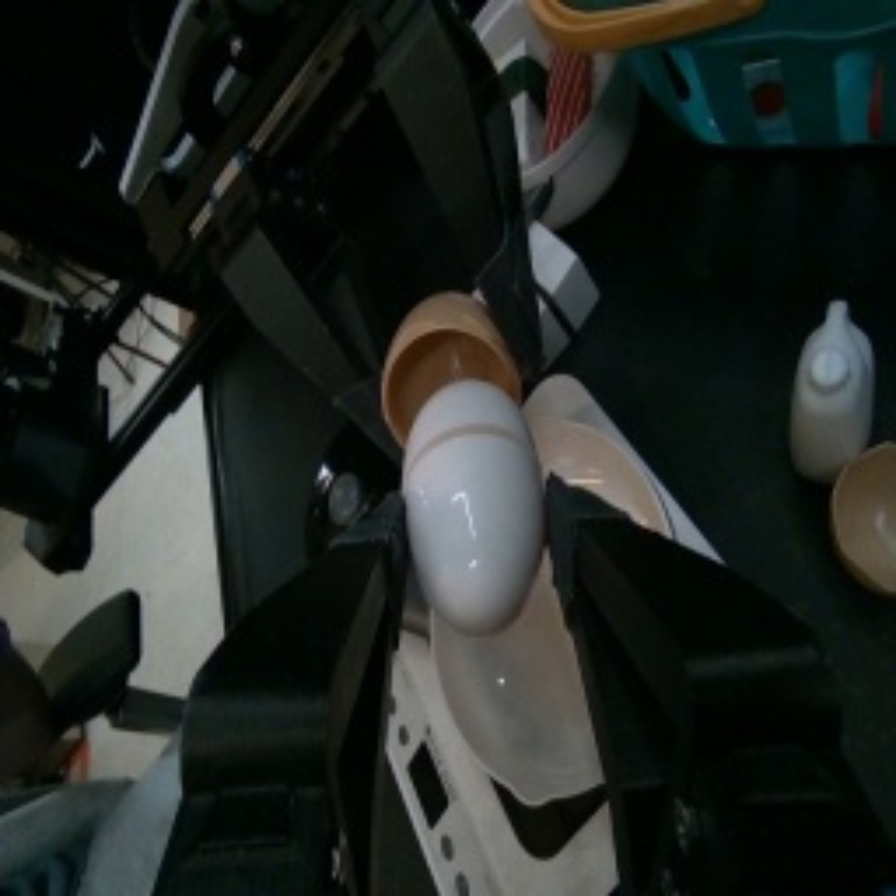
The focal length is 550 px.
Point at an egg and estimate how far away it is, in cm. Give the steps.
Location: (470, 474)
Edge pixels: (407, 507), (540, 507)
Apparent size = 540 - 407 = 133 px
Actual size: about 3.2 cm
Distance = focal length * actual size / apparent size = 550 * 3.2 / 133 = 13.2 cm
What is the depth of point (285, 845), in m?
0.066
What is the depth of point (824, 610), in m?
0.213
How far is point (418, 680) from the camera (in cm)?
28.1
